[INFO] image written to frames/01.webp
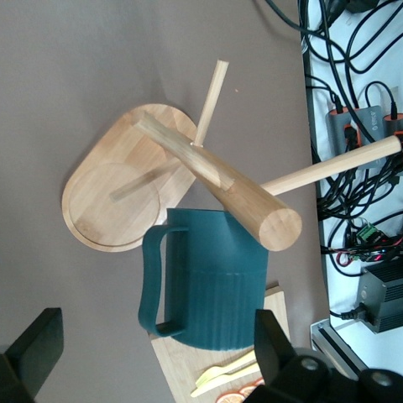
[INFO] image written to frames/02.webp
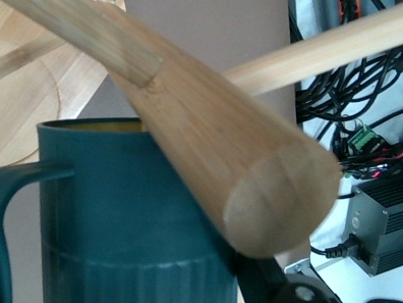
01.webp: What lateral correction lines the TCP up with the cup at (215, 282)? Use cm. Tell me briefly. It comes to 3.4 centimeters to the right.
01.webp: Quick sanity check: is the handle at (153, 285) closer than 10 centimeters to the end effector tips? yes
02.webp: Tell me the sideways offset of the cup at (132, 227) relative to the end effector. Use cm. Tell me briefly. About 0.7 centimeters to the right.
